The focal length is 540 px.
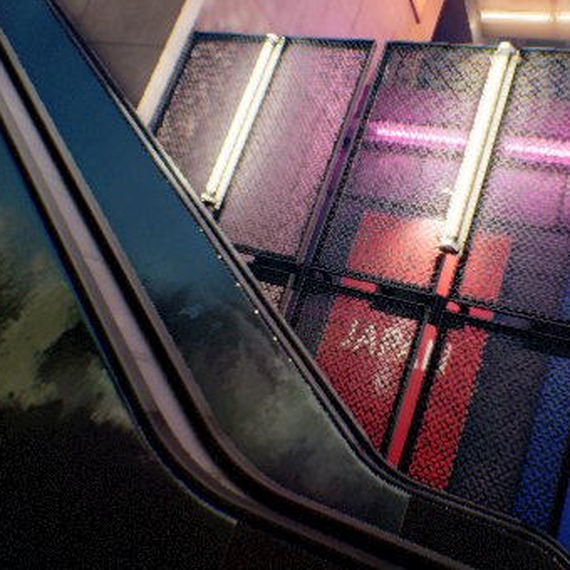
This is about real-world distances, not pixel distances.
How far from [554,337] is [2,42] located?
397 centimetres

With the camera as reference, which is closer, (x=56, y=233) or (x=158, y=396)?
(x=158, y=396)

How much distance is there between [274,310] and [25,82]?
2176 millimetres

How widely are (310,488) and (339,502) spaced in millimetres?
211

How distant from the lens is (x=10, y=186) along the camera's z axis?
244 centimetres

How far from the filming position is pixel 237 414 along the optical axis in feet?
12.7

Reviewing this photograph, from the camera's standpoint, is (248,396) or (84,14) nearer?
(248,396)

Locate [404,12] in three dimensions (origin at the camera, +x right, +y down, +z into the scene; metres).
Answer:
(2.54, -5.68, 10.85)

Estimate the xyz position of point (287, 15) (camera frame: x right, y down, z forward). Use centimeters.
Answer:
(9, -385, 776)

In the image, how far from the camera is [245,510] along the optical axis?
5.06 ft

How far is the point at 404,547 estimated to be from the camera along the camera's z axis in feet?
5.23

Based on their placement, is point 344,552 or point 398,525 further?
point 398,525

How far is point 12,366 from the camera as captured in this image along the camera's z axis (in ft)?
6.95

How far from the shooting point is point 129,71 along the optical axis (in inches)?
250

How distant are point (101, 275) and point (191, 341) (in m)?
1.90

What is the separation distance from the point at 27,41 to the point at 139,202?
2899 millimetres

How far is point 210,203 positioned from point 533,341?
331cm

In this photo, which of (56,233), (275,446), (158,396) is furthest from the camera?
(275,446)

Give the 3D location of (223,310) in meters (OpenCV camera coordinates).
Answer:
(-0.42, 0.20, 4.19)

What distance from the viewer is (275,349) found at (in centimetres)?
389

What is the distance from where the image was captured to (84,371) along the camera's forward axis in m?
1.96

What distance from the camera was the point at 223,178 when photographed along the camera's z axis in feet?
18.0

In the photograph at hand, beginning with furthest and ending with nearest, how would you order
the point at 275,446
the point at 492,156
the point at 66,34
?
the point at 66,34 → the point at 492,156 → the point at 275,446
